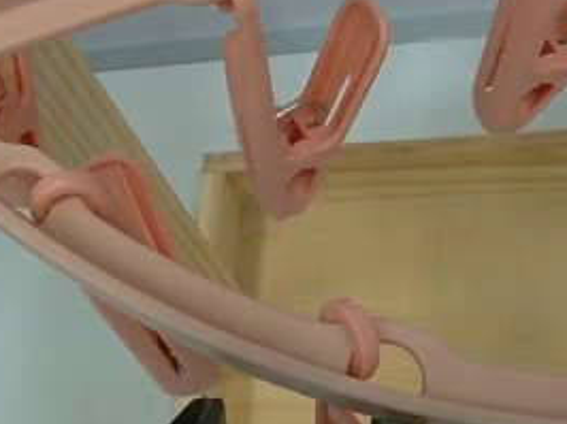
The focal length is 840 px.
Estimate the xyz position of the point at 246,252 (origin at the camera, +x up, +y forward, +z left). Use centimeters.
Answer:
(-2.9, 57.6, 2.6)

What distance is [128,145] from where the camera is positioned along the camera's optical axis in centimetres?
36.4

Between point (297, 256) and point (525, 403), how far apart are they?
467 millimetres

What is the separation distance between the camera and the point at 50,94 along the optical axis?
11.76 inches

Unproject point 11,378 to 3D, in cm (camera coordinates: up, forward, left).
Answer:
(-11.8, 58.0, 19.3)

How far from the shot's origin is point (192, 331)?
0.11 metres

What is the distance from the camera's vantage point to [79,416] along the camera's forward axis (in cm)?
55.5

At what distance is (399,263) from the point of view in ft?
1.80

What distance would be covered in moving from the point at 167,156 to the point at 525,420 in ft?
1.83

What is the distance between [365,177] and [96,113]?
0.846ft

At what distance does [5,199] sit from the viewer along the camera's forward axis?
0.12m

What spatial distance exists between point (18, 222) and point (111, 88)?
58.7cm

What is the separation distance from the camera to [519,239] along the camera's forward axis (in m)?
0.54

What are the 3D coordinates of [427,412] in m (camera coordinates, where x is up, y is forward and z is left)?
(-0.025, 0.101, -0.018)

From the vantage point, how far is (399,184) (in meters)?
0.56

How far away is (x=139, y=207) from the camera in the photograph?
125 mm

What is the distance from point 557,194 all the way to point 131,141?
304 millimetres
